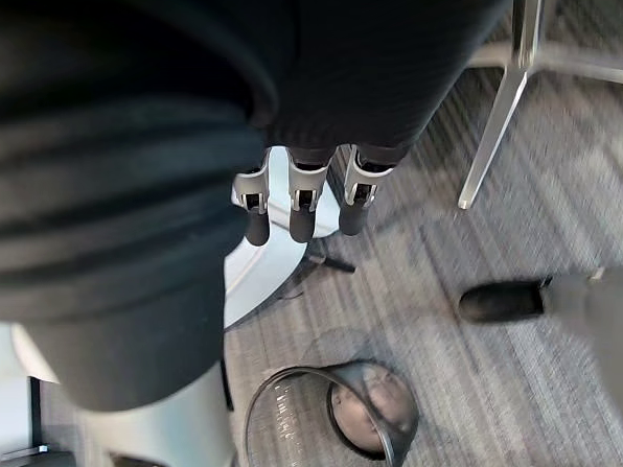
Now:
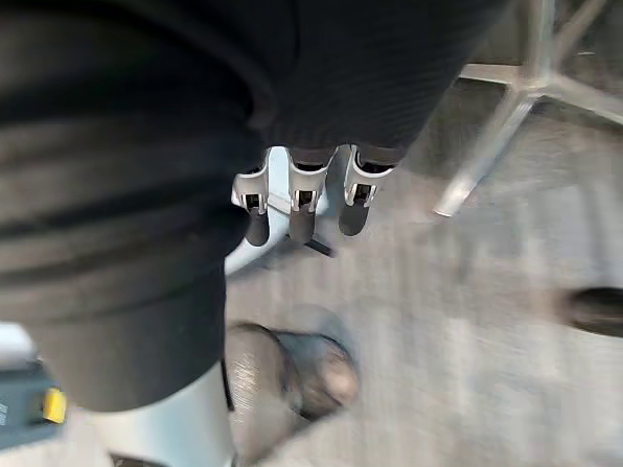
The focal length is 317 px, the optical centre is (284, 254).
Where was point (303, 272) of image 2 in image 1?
[325, 294]
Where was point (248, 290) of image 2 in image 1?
[266, 330]
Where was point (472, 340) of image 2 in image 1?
[533, 329]
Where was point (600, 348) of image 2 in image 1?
out of view
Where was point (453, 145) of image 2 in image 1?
[454, 135]
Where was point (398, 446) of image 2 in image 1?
[482, 464]
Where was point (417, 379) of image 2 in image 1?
[484, 385]
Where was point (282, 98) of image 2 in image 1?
on the gripper
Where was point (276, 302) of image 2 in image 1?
[301, 333]
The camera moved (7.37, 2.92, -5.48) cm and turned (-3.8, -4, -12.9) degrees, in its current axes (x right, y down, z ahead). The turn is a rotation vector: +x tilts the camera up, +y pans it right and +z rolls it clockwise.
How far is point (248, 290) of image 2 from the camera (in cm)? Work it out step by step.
Match in image 1: (266, 330)
Lens distortion: small
Corrected for the turn = (266, 330) rotated by (3.8, 4, 12.9) degrees = (274, 305)
Parallax in x = 274 − 248 = 26 px
Pixels from centre = 274 − 284 = -10 px
Depth = (focal length × move right − pixels from centre × move ahead) / parallax = (317 × 7.37 − (-10) × (-5.48)) / 26 = (2336.29 − 54.8) / 26 = 2281.49 / 26 = 87.7 cm
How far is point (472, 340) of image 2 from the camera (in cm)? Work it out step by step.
Match in image 1: (533, 329)
Lens distortion: small
Corrected for the turn = (533, 329) rotated by (3.8, 4, 12.9) degrees = (543, 369)
Parallax in x = 543 − 472 = 71 px
Pixels from centre = 543 − 284 = 259 px
Depth = (focal length × move right − pixels from centre × move ahead) / parallax = (317 × 7.37 − 259 × (-5.48)) / 71 = (2336.29 − (-1419.32)) / 71 = 3755.61 / 71 = 52.9 cm
